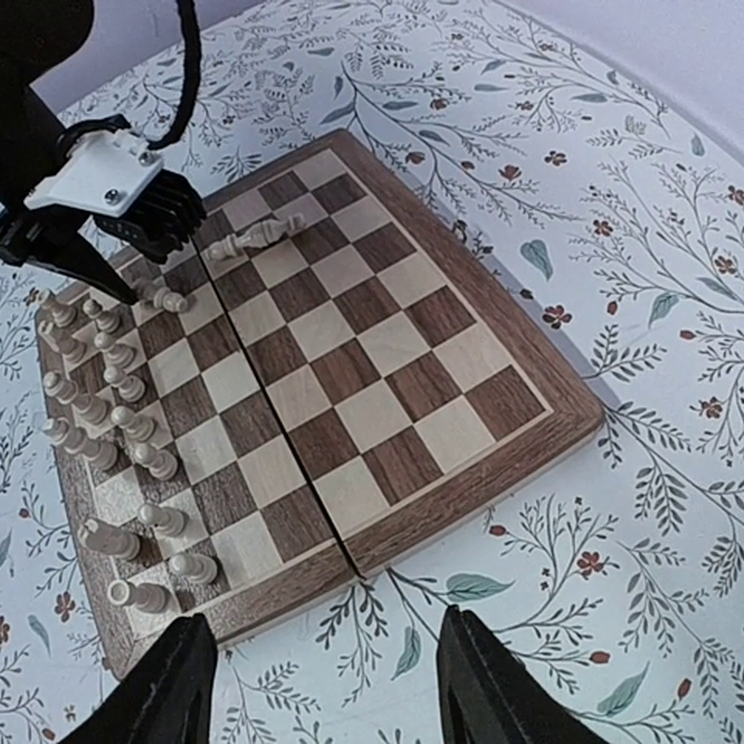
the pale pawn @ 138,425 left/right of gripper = Left
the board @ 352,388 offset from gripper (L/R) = Right: 1.9 centimeters
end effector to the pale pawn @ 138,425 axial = 18.8 centimeters
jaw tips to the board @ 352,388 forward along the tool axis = 18.2 centimeters
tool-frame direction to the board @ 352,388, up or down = Down
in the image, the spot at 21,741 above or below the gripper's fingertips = Below
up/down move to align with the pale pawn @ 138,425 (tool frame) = Down: 6.6 centimeters
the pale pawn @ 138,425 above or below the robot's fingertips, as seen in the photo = Above
